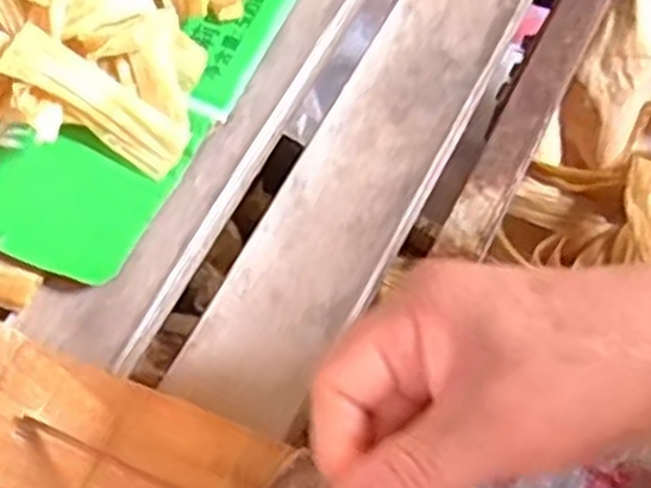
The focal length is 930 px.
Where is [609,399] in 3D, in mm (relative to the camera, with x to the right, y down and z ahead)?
(75, 41, 248)

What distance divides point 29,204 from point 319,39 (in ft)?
0.525

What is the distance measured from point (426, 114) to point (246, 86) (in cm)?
8.6

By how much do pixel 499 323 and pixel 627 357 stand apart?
3.4cm

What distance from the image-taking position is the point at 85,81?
409 mm

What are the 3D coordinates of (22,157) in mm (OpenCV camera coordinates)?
(-137, -39, 417)

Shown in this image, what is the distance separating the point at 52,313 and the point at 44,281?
0.047ft

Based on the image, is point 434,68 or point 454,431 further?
point 434,68

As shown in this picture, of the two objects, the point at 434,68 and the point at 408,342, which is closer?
the point at 408,342

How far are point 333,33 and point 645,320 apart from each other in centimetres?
25.2

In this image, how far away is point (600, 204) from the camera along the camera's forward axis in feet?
1.981

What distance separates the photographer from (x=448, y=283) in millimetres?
269

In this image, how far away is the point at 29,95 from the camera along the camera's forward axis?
0.407 m

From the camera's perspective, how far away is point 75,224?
0.400 meters

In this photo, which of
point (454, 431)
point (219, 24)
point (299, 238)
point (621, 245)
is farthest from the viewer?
point (621, 245)

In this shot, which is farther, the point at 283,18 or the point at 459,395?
the point at 283,18

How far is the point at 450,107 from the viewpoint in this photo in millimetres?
435

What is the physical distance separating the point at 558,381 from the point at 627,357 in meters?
0.019

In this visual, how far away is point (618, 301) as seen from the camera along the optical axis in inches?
10.25

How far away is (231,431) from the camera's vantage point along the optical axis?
344 millimetres

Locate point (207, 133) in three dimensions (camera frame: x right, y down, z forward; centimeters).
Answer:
(-5.4, -5.0, 42.3)

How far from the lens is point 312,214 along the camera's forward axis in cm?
41.3

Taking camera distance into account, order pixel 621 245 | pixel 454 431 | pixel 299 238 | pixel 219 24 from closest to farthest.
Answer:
1. pixel 454 431
2. pixel 299 238
3. pixel 219 24
4. pixel 621 245
